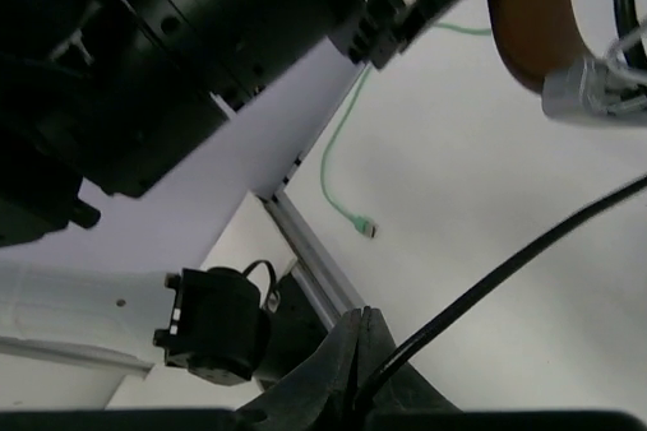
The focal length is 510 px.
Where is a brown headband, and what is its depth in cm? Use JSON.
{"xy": [536, 32], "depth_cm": 18.4}
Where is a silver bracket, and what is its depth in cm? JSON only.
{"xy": [585, 93], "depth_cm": 14.3}
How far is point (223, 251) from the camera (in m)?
0.692
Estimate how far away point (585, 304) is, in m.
0.324
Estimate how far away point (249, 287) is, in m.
0.429
